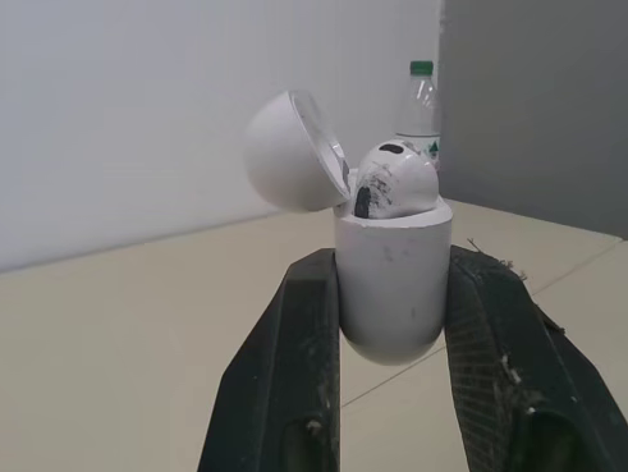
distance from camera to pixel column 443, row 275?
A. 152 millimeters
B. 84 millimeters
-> B
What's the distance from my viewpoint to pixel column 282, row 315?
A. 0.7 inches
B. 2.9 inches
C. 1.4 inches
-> B
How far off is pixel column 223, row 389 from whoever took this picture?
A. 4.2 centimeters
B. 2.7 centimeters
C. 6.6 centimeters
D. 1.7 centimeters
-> C
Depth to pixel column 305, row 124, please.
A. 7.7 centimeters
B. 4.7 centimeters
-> A
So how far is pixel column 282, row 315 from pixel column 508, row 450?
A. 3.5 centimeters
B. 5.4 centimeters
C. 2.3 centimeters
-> A
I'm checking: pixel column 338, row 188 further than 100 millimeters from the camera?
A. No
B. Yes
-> A
